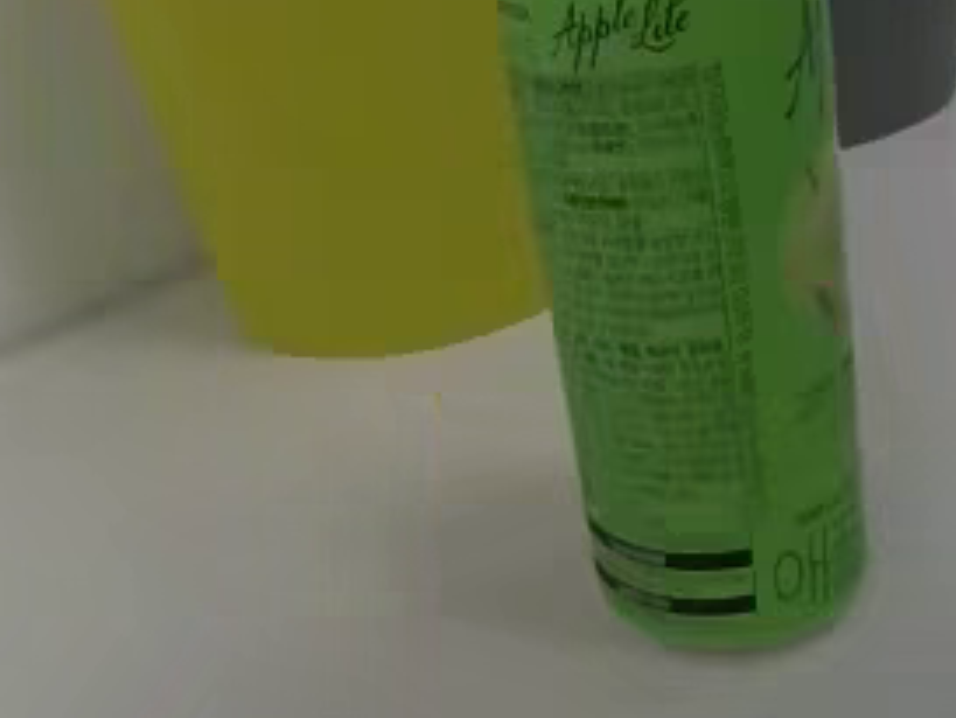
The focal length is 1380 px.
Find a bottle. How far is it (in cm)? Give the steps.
Location: (667, 15)
Edge pixels: (522, 155), (833, 129)
Span in the image = √((833 - 522)² + (155 - 129)²) = 312 px
Actual span ≈ 6.1 cm
Depth = focal length × actual span / span in the image = 1380 × 6.1 / 312 = 27.0 cm
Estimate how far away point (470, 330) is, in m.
0.489
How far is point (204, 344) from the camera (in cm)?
53.8
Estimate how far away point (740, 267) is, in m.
0.267
